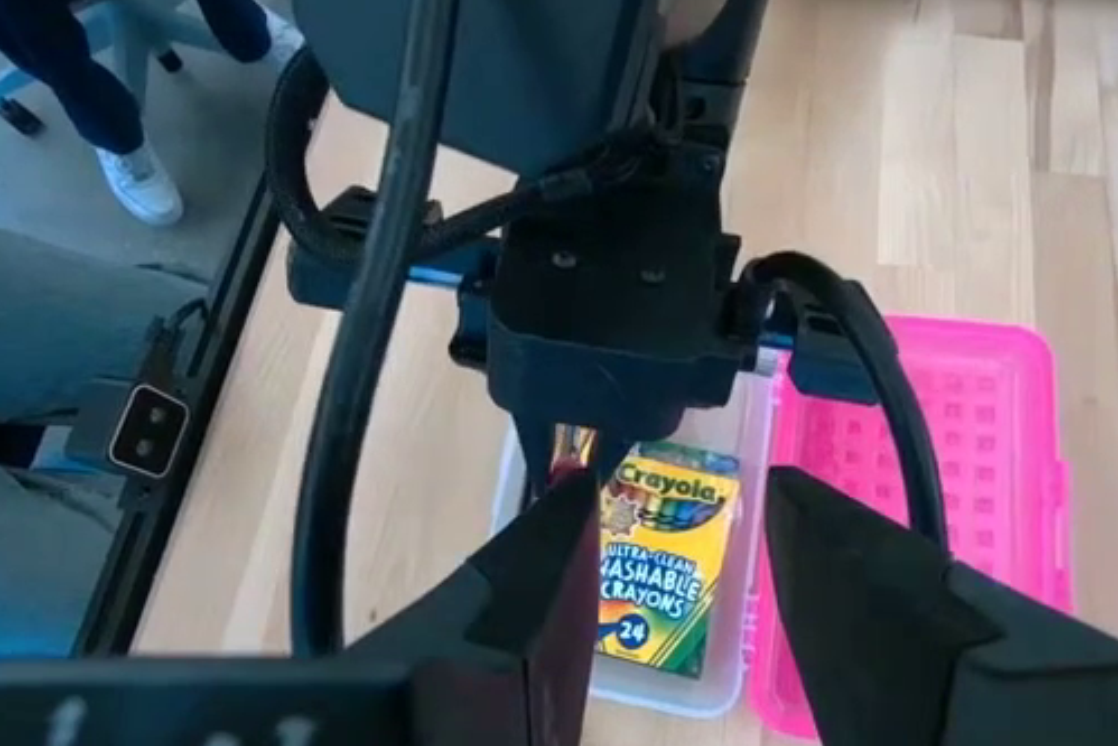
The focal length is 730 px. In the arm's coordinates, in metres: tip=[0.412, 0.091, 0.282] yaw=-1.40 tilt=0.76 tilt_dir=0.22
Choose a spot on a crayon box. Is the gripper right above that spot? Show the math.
Crayon box: at (662, 547)
Spot straight below the gripper: (663, 627)
Gap right in the picture ~ -0.001 m
Gap up in the picture ~ 0.037 m
Picture right, in the arm's axes = (cos(yaw), sin(yaw)) = (cos(-1.40), sin(-1.40)) = (0.170, -0.985)
Picture up, in the arm's axes = (-sin(yaw), cos(yaw)) = (0.985, 0.170)
Move = gap right * picture right + gap up * picture up = -0.001 * (0.170, -0.985) + 0.037 * (0.985, 0.170) = (0.036, 0.007) m
Target = tip + move = (0.412, 0.091) + (0.036, 0.007) = (0.448, 0.098) m
Length of the move = sqrt(0.036**2 + 0.007**2) = 0.037 m
Lined up (within 0.02 m)? 0.037 >= 0.02, so no
